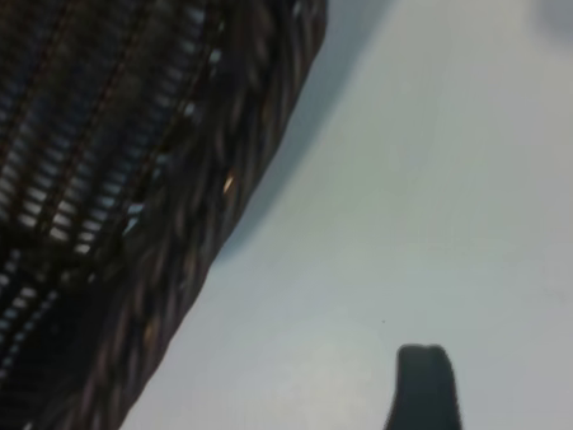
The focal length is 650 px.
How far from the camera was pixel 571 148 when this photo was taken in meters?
0.283

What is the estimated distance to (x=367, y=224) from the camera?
0.997ft

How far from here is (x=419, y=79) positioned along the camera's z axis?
29.4cm

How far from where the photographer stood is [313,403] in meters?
0.316

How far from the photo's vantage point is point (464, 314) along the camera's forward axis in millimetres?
299

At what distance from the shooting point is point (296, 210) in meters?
0.310

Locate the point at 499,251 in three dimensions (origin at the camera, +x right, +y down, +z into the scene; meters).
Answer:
(0.097, 0.017, 0.293)

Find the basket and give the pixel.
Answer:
(212, 192)

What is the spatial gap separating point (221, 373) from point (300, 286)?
0.191 ft

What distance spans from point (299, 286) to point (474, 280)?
82 mm

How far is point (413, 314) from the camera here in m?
0.303

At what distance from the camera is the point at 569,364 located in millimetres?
291

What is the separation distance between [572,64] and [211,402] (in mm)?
231

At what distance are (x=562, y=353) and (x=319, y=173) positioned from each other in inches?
5.40

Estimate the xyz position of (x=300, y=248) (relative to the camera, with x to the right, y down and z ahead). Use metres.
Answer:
(0.007, 0.016, 0.311)
